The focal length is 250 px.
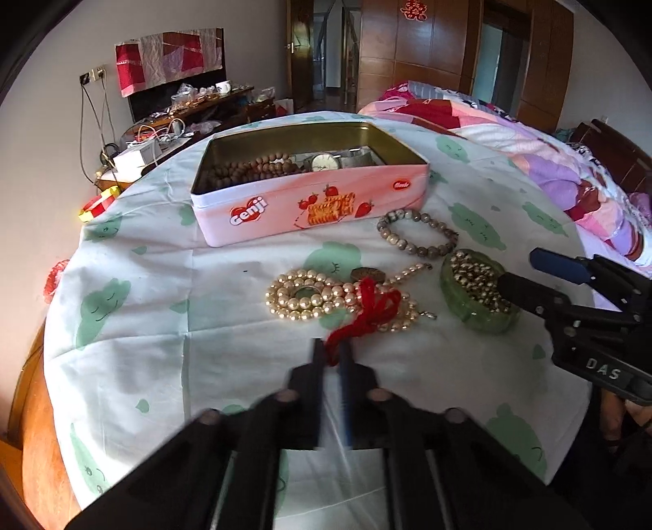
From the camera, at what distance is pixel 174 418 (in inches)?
3.54

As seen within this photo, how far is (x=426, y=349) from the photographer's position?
129 millimetres

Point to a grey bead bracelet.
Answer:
[418,232]

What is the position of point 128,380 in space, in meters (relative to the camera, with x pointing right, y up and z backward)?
(-0.110, -0.055, -0.097)

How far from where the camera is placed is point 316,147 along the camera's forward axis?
0.288m

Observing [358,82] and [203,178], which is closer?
[203,178]

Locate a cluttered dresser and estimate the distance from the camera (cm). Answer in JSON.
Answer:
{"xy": [192, 110], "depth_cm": 95.0}

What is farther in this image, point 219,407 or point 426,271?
point 426,271

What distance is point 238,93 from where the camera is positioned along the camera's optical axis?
1.207 m

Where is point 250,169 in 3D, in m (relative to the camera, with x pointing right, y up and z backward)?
(-0.074, 0.105, -0.212)

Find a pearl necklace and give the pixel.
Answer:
(322,298)

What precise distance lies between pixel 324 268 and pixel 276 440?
123 millimetres

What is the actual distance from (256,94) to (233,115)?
1.042ft

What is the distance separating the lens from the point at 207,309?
0.455ft

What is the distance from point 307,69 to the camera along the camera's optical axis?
2651mm

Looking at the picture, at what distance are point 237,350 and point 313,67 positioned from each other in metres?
4.337

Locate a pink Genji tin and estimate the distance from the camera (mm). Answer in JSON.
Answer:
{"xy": [310, 208], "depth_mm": 183}

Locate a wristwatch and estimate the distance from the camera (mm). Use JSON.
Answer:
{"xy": [326, 162], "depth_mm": 229}

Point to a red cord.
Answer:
[367, 314]

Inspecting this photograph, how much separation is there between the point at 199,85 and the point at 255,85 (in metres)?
0.926

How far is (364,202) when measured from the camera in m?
0.192

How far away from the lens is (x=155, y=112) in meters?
0.950

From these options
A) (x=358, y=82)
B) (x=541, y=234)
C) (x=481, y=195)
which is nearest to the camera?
(x=541, y=234)
